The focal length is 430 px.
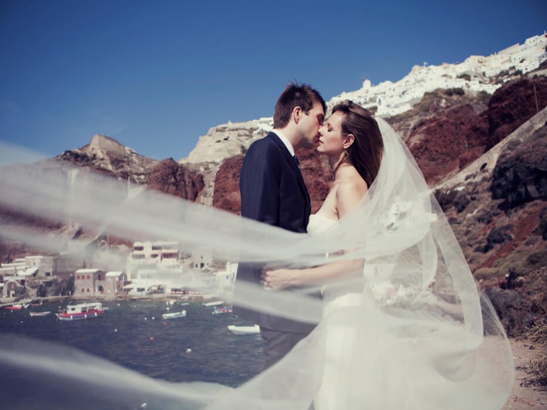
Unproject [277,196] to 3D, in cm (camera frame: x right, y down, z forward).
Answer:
(2, -4, 197)

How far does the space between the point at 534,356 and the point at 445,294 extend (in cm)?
536

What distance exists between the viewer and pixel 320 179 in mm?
46203

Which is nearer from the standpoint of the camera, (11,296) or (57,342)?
(57,342)

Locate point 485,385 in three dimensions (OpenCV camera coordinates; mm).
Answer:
(1087, 926, 2231)

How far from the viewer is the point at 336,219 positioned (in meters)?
2.23

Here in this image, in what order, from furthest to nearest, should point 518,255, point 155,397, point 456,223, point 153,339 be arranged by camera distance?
point 456,223, point 153,339, point 518,255, point 155,397

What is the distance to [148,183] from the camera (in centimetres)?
6240

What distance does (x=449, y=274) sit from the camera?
229 centimetres

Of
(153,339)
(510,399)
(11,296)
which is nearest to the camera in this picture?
(11,296)

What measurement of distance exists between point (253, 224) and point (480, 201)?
89.3ft

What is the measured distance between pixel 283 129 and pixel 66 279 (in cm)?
218

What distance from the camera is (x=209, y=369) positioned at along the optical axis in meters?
12.4

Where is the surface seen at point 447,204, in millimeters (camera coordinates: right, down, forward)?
(11639, -21, 29027)

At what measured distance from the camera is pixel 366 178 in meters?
2.30

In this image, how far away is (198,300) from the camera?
41.7m

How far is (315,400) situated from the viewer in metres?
1.91

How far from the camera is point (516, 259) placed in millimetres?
14707

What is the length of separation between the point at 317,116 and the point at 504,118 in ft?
131

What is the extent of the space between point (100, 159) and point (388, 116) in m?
43.9

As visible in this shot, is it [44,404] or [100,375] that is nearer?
[100,375]

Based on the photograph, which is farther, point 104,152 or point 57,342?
point 104,152

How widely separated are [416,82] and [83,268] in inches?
3055
